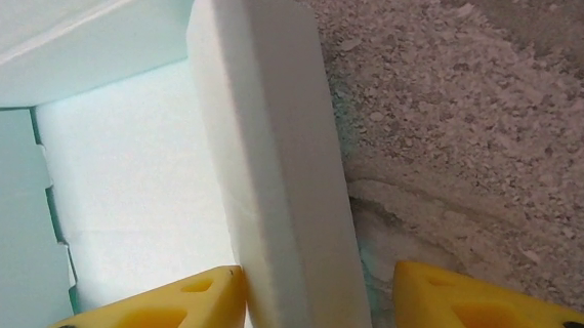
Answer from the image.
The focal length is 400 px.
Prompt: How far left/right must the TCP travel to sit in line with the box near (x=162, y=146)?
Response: 5.2 centimeters left, more or less.

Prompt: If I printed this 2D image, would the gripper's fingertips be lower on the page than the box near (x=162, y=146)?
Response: Yep.

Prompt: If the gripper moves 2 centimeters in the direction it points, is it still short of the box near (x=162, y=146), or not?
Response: yep

